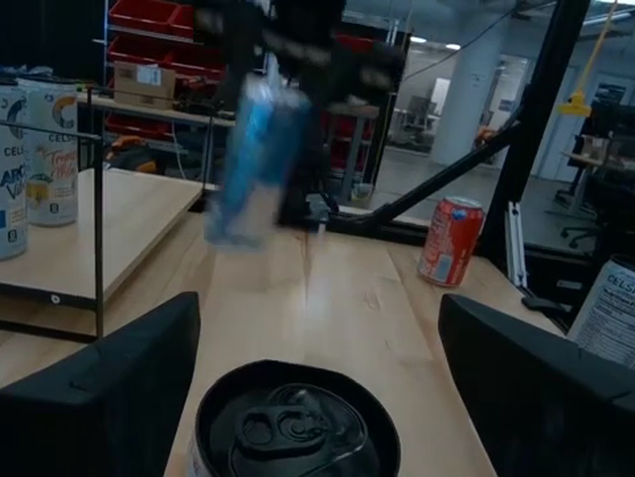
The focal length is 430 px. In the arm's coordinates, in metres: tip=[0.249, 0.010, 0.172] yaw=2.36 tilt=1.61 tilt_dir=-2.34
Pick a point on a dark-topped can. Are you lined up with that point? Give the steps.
Dark-topped can: pixel (295, 427)
Going straight down, the gripper lands at: (309, 414)
Gap right in the picture: about -0.004 m
Gap up in the picture: about -0.005 m
Picture right, in the arm's axes = (cos(yaw), sin(yaw)) = (cos(2.36), sin(2.36)) = (-0.710, 0.704)
Picture up, in the arm's axes = (-sin(yaw), cos(yaw)) = (-0.704, -0.710)
Move = gap right * picture right + gap up * picture up = -0.004 * (-0.710, 0.704) + (-0.005) * (-0.704, -0.710) = (0.006, 0.001) m
Target = tip + move = (0.249, 0.010) + (0.006, 0.001) = (0.255, 0.011) m
Length of the move = sqrt(0.006^2 + 0.001^2) = 0.006 m
Lined up (within 0.02 m)? 0.006 < 0.02, so yes
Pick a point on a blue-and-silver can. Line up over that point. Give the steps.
Blue-and-silver can: pixel (254, 162)
Going straight down, the gripper lands at: (309, 414)
Gap right in the picture: about -0.040 m
Gap up in the picture: about 0.225 m
Picture right, in the arm's axes = (cos(yaw), sin(yaw)) = (cos(2.36), sin(2.36)) = (-0.710, 0.704)
Picture up, in the arm's axes = (-sin(yaw), cos(yaw)) = (-0.704, -0.710)
Move = gap right * picture right + gap up * picture up = -0.040 * (-0.710, 0.704) + 0.225 * (-0.704, -0.710) = (-0.130, -0.188) m
Target = tip + move = (0.249, 0.010) + (-0.130, -0.188) = (0.119, -0.178) m
Length of the move = sqrt((-0.130)^2 + (-0.188)^2) = 0.229 m
Lined up before moving (within 0.02 m)? 0.229 >= 0.02, so no
